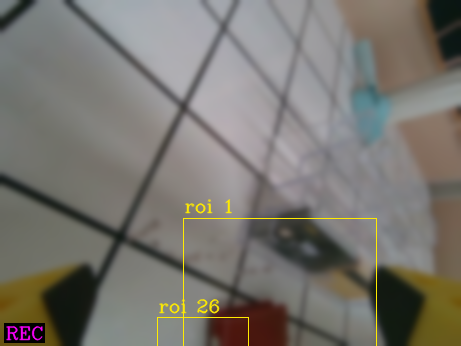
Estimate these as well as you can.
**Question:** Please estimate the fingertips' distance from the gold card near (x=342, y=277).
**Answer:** 21.7 cm

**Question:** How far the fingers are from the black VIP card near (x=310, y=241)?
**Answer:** 14.9 cm

